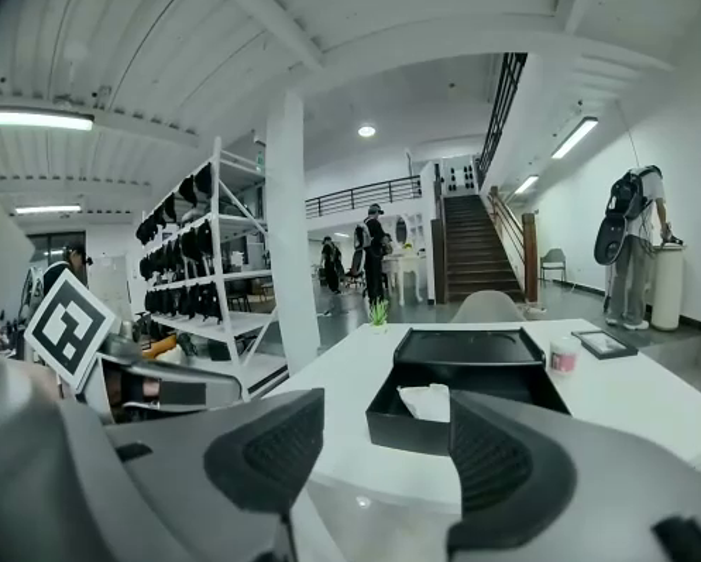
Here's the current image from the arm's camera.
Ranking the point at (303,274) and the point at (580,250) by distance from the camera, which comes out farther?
point at (580,250)

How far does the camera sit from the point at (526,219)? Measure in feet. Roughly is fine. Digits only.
8

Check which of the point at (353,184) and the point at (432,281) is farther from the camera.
point at (353,184)

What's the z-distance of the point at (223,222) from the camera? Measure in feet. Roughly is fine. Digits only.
5

